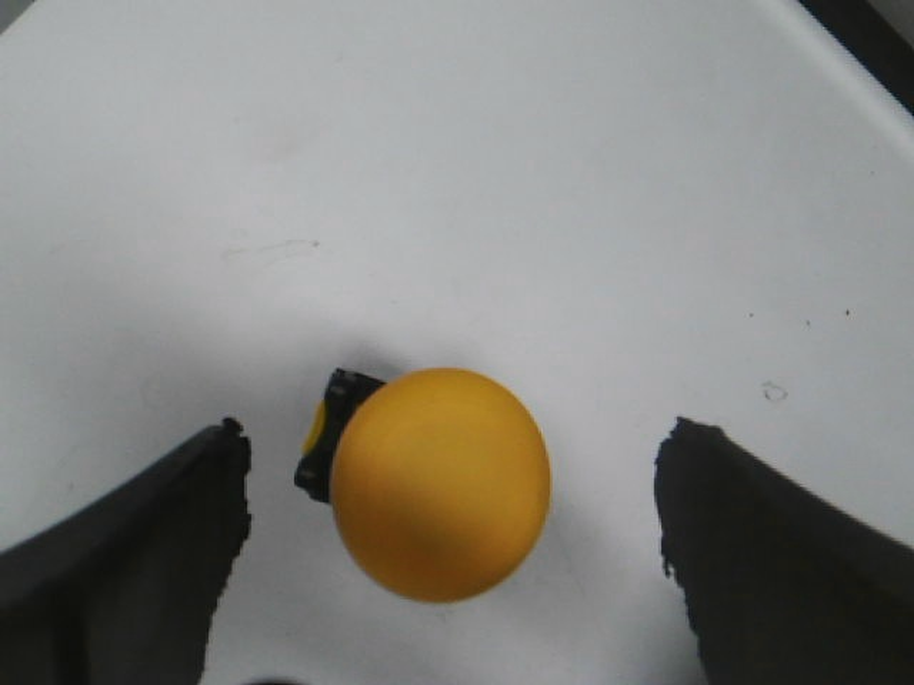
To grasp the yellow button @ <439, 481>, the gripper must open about 38mm.
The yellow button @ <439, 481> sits 117mm from the camera.
